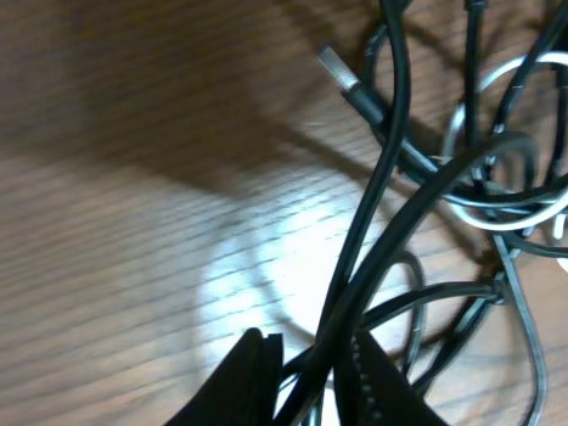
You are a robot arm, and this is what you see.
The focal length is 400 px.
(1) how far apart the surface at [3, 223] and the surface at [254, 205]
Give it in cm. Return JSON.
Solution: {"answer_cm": 8.0}
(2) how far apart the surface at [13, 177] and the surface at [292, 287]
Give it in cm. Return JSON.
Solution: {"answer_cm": 9.9}
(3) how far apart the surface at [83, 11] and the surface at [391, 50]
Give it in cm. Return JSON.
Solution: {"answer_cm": 9.4}
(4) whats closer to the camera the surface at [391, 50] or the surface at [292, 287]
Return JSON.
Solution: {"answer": "surface at [391, 50]"}
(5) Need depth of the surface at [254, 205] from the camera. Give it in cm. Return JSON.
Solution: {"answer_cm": 14.0}
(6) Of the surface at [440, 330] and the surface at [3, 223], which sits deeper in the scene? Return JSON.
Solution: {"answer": "surface at [440, 330]"}
